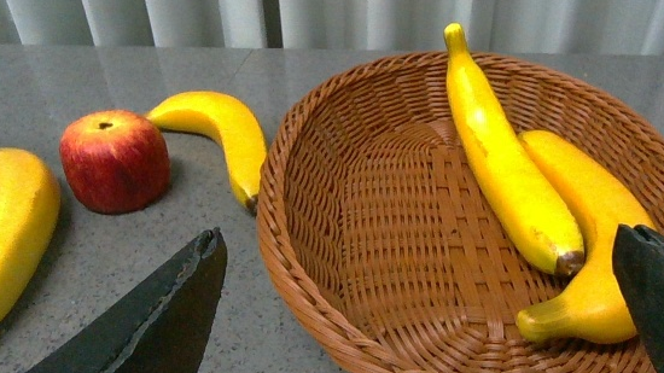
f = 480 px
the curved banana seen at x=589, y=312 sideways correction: 10 centimetres to the right
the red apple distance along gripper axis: 19 centimetres
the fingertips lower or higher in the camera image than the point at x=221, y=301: higher
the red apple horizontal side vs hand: left
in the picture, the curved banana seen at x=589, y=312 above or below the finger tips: below
